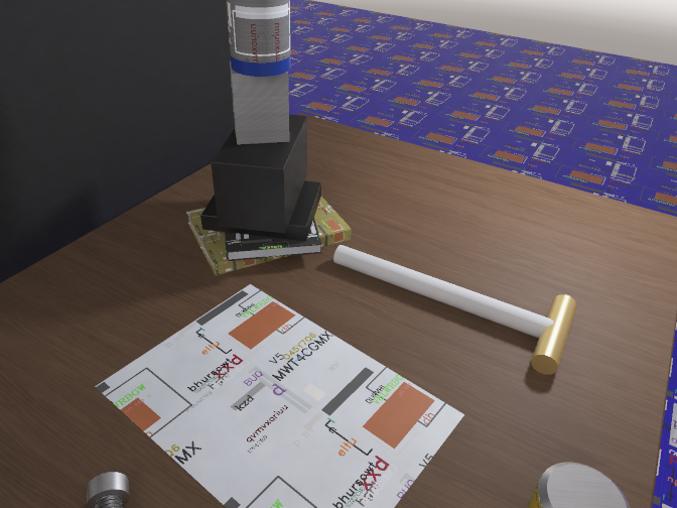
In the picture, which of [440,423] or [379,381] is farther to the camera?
[379,381]

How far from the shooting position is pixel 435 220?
31.79 inches

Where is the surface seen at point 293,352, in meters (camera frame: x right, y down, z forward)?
(-0.048, 0.105, 0.587)

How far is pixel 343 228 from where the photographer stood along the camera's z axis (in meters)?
0.75

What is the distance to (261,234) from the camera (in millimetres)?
699

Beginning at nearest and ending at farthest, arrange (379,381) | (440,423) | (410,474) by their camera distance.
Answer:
(410,474) < (440,423) < (379,381)

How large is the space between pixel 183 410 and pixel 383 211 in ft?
1.40

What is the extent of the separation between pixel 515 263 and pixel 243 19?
451mm

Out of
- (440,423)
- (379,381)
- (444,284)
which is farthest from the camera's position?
(444,284)

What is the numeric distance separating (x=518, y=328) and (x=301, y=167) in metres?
0.34

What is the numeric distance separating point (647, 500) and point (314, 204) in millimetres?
483

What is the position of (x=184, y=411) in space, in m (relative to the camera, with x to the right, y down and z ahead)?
(-0.146, 0.150, 0.521)

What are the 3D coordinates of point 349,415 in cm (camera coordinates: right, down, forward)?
(1.0, 15.5, 52.5)

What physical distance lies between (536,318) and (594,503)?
0.999 ft

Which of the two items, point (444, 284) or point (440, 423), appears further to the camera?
point (444, 284)

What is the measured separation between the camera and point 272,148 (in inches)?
25.80

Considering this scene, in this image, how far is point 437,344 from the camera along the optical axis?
605 millimetres

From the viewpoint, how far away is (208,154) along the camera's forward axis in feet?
3.27

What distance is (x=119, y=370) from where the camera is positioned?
559mm

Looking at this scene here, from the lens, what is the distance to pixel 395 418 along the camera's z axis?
0.52 meters

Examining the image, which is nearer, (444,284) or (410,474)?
(410,474)

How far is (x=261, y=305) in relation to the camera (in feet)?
2.11

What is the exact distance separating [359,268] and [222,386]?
0.23 metres
